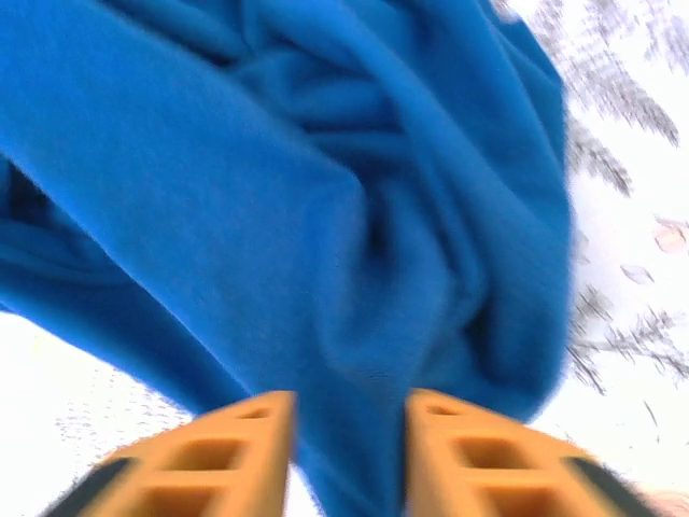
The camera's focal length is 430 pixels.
How far off is the spot at pixel (x=524, y=229) from whoever took this picture?
Answer:
4.3 inches or so.
Please tell me the depth of the spot at pixel (x=51, y=425) as seen from the camera.
Answer:
Depth: 11.9 inches.
What's farther from the viewpoint: the spot at pixel (x=528, y=245) or the spot at pixel (x=5, y=377)?
Answer:
That would be the spot at pixel (x=5, y=377).
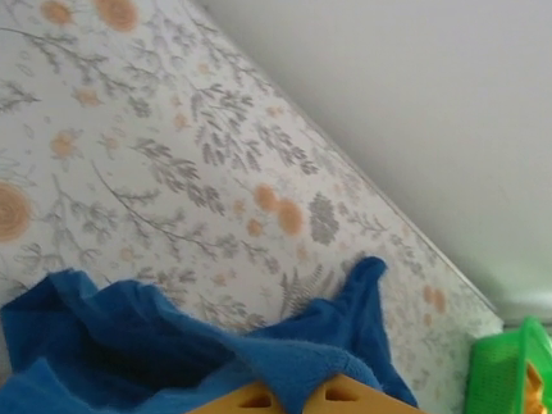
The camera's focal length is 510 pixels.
How far off is the spot at pixel (x=316, y=262) from whoever took this picture?
Answer:
22.5 inches or so.
Please tell me the depth of the spot at pixel (x=516, y=391) as seen from the camera.
Answer:
Depth: 28.2 inches.
What's farther from the viewpoint: the spot at pixel (x=406, y=296) or the spot at pixel (x=173, y=19)?
Answer:
That would be the spot at pixel (x=406, y=296).
